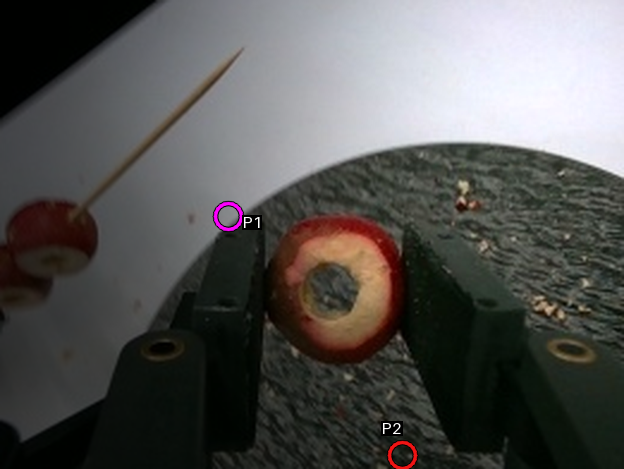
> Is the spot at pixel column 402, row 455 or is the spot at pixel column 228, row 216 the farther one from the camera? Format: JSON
{"answer": "spot at pixel column 228, row 216"}
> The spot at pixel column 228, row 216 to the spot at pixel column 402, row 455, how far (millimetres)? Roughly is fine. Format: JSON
{"answer_mm": 149}
